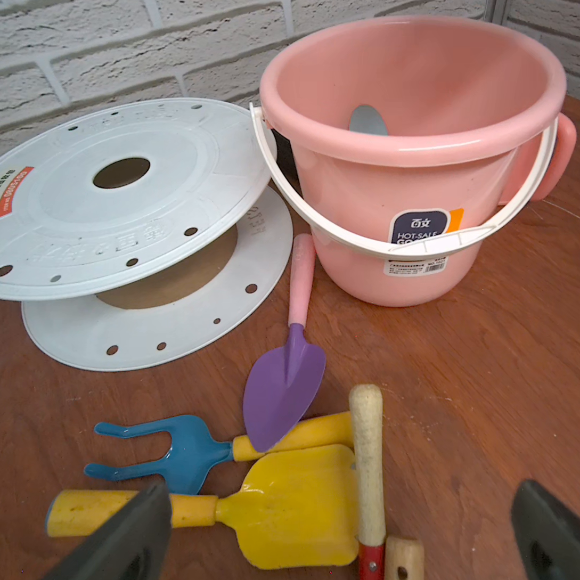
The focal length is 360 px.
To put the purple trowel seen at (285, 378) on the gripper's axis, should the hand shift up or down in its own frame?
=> In the end effector's frame, the vertical direction toward the purple trowel seen at (285, 378) is down.
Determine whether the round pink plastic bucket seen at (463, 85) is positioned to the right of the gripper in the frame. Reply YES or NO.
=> YES
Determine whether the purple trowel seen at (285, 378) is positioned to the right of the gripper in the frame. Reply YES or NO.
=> NO
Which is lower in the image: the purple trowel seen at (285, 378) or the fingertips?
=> In the image, the fingertips appear lower than the purple trowel seen at (285, 378).
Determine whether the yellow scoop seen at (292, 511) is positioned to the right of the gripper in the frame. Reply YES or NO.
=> NO
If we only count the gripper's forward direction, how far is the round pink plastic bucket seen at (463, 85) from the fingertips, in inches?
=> The round pink plastic bucket seen at (463, 85): 12.2 in.
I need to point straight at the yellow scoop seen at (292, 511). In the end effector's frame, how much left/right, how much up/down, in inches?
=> The alignment correction needed for the yellow scoop seen at (292, 511) in the gripper frame is 1.3 in left and 5.8 in down.
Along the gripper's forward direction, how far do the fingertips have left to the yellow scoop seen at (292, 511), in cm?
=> I'd say 9.3 cm.
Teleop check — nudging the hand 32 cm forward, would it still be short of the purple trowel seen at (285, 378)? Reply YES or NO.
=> NO
